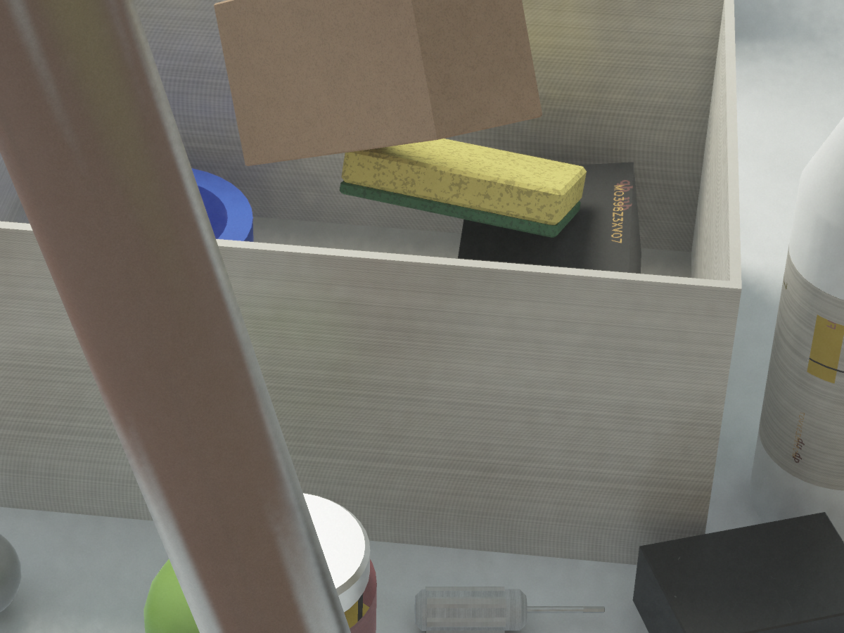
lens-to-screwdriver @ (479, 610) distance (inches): 38
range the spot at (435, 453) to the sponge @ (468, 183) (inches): 6
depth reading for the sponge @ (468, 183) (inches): 41
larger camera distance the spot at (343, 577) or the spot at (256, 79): spot at (256, 79)
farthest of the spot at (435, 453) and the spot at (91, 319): spot at (435, 453)
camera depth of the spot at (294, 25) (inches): 39
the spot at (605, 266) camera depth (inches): 42
